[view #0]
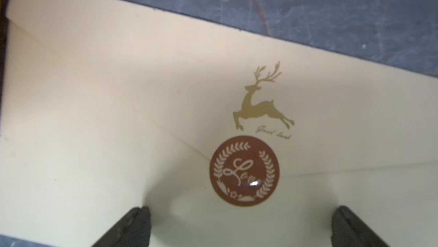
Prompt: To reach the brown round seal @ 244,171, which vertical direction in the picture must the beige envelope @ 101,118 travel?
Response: down

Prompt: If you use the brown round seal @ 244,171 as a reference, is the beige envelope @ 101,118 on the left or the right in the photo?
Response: left

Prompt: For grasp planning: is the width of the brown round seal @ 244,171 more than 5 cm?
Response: no

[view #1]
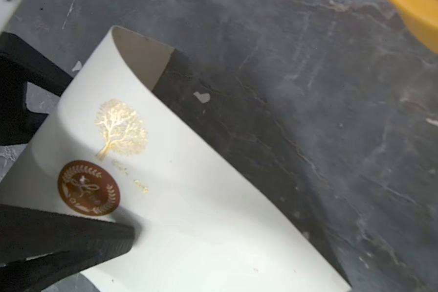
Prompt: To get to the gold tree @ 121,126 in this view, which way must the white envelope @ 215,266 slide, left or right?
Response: left

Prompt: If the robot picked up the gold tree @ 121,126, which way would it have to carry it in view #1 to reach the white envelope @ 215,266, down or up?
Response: down

